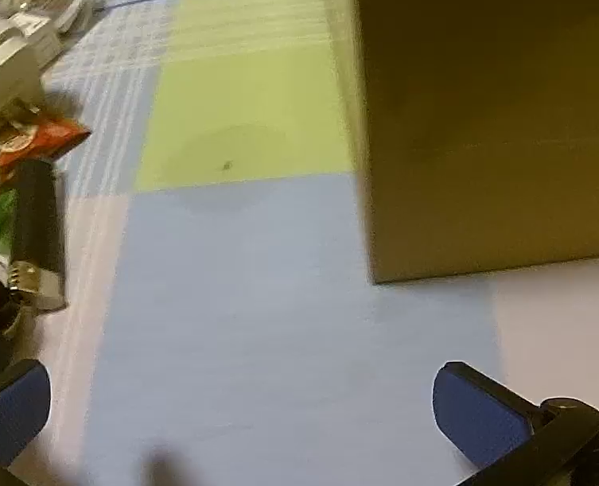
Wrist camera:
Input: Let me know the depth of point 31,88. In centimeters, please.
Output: Looks like 28.3 cm.
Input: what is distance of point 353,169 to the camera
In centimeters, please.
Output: 25.5 cm from the camera.
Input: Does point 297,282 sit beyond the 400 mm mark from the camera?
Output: no
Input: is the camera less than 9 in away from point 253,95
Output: no
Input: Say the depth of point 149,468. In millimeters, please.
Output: Looks like 187 mm.
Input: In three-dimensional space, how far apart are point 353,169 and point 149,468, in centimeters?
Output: Somewhere around 14.7 cm.
